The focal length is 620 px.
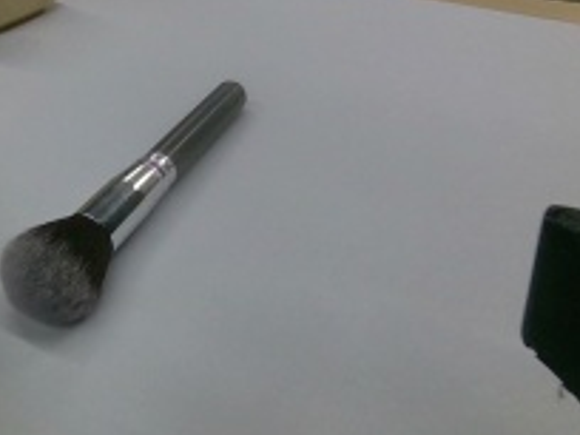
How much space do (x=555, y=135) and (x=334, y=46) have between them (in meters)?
0.13

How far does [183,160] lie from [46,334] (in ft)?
0.32

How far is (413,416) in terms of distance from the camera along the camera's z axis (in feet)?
0.61

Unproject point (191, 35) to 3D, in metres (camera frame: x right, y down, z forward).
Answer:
(-0.063, -0.117, 0.388)

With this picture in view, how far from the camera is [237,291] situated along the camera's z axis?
0.22 meters

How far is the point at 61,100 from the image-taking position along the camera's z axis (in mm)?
317

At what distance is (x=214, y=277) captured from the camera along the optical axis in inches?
8.75

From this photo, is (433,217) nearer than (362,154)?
Yes

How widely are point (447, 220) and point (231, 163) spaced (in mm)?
92

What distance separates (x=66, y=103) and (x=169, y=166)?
102 mm

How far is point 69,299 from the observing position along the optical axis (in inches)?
7.51

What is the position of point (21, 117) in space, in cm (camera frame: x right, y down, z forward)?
(-13.9, -5.2, 30.1)

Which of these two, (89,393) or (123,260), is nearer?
(89,393)

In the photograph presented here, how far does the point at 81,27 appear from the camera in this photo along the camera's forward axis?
1.300 ft

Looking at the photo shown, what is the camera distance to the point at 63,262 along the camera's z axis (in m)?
0.19

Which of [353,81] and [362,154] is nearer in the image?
[362,154]

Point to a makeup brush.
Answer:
(120, 203)

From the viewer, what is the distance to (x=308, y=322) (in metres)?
0.21
